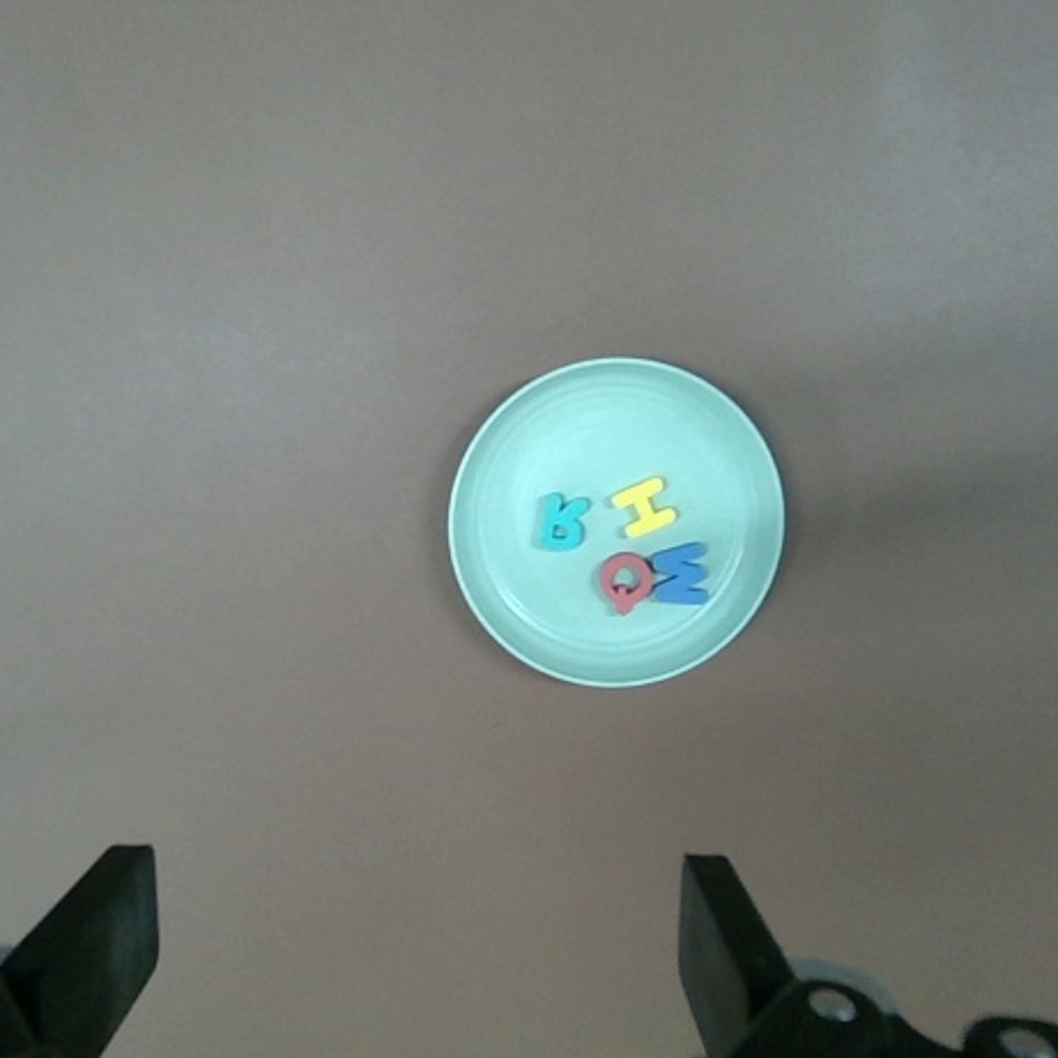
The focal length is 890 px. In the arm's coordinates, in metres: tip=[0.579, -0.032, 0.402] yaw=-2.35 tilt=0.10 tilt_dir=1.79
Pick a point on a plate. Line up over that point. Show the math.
Plate: pixel (615, 504)
Going straight down, the gripper lands at: (493, 553)
Offset right in the image: about 0.075 m
Offset up in the image: about 0.029 m
Image right, in the arm's axes = (cos(yaw), sin(yaw)) = (cos(-2.35), sin(-2.35)) = (-0.703, -0.711)
Image up, in the arm's axes = (-sin(yaw), cos(yaw)) = (0.711, -0.703)
Move = offset right * image right + offset up * image up = 0.075 * (-0.703, -0.711) + 0.029 * (0.711, -0.703) = (-0.032, -0.074) m
Target = tip + move = (0.579, -0.032) + (-0.032, -0.074) = (0.547, -0.106) m
Length of the move = sqrt((-0.032)^2 + (-0.074)^2) = 0.081 m
Already lined up (within 0.02 m)? 0.081 >= 0.02, so no
